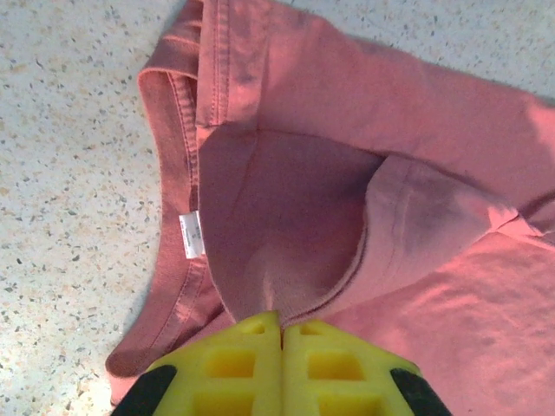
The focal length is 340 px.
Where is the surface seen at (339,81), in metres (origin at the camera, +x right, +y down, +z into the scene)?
(0.040, -0.080, 0.214)

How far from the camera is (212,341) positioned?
0.073m

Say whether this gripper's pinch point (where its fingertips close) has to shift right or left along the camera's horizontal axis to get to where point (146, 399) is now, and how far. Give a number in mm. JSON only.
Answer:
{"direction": "left", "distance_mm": 22}

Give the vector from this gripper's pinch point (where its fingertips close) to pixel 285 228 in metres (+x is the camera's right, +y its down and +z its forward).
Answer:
(0.003, -0.023, 0.089)

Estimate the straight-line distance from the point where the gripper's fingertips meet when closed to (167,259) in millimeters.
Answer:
123

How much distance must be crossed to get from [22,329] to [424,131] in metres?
0.275

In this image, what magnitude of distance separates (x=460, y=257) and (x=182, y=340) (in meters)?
0.196

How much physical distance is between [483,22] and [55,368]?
0.372 m

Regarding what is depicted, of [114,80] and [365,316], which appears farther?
[365,316]

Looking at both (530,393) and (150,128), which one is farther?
(530,393)

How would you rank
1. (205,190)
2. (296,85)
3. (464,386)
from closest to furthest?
(205,190), (296,85), (464,386)

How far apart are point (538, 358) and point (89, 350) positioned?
1.023 feet

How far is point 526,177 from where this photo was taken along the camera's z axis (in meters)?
0.253

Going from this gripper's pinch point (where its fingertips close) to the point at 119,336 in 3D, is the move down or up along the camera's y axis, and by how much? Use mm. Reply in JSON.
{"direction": "down", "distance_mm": 40}

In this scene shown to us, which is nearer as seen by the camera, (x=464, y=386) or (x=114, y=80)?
(x=114, y=80)

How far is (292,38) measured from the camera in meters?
0.200

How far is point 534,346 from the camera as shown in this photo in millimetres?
252

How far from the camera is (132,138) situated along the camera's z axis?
19.9 cm

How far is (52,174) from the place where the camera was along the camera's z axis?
0.189 m

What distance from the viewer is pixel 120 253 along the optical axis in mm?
195

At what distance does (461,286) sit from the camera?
24.0 cm

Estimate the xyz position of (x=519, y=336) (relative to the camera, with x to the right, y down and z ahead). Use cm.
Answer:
(18.1, 9.7, 25.0)

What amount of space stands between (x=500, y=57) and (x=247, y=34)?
0.202 meters

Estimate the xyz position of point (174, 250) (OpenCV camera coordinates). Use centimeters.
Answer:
(-6.0, 2.5, 19.7)

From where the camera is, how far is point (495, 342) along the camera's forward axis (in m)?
0.245

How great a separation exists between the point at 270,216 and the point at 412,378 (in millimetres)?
133

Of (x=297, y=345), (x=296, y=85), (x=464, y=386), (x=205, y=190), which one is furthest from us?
(x=464, y=386)
